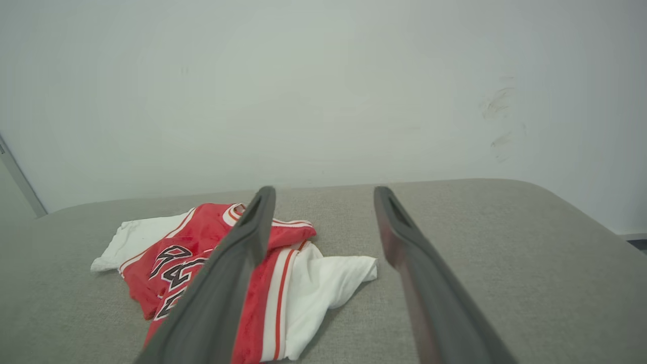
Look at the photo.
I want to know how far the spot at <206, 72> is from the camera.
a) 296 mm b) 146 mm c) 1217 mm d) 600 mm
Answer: d
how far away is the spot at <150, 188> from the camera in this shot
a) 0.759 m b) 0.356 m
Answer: a
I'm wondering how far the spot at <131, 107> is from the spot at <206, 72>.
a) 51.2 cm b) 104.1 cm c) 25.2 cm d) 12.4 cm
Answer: c
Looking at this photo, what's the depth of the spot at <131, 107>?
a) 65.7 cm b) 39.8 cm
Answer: a
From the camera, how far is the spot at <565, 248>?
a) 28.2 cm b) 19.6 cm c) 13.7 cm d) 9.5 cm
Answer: a
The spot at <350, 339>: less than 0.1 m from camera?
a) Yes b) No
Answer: b
